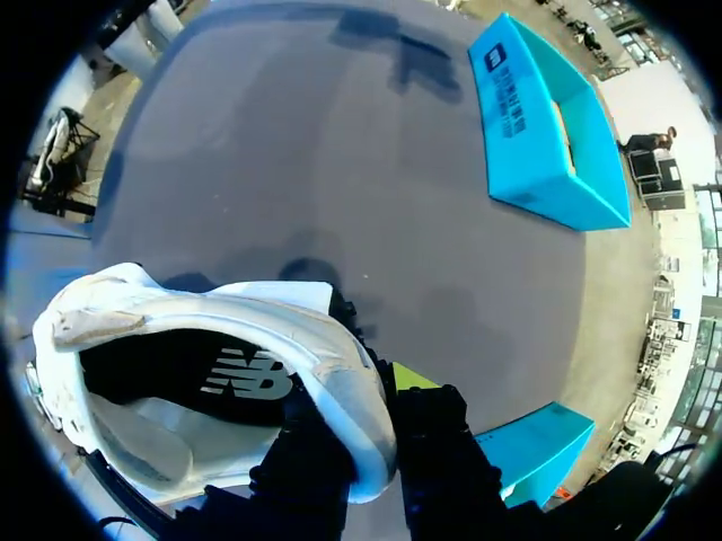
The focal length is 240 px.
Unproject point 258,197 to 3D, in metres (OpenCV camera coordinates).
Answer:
(-0.134, -0.090, 0.236)

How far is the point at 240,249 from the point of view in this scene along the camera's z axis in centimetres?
23.4

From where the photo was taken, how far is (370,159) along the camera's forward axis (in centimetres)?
26.4

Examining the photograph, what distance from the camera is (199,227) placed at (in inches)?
8.59

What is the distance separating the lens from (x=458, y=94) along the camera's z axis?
0.29 meters

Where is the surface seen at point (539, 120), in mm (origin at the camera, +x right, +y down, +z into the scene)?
(201, -194, 192)

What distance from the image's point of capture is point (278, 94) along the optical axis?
227mm

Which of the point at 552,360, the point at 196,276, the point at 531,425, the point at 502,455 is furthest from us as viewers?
the point at 552,360

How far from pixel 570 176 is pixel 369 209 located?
0.24 m

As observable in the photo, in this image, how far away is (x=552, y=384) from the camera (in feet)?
1.26

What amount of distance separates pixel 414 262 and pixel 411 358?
0.407 feet

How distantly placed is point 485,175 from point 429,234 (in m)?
0.14

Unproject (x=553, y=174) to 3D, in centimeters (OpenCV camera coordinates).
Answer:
(19.7, -11.5, 19.2)

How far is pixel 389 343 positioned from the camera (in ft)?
0.93

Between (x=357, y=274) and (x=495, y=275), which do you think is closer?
(x=357, y=274)

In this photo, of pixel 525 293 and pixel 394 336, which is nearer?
pixel 394 336

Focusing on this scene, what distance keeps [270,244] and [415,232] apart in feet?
0.56

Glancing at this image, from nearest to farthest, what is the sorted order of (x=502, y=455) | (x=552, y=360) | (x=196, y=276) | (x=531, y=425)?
(x=196, y=276)
(x=502, y=455)
(x=531, y=425)
(x=552, y=360)

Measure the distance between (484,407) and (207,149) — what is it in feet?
1.86

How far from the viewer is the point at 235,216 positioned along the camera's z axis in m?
0.23

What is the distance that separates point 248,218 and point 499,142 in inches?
13.80

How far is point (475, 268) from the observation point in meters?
0.31

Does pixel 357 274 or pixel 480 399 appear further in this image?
pixel 480 399
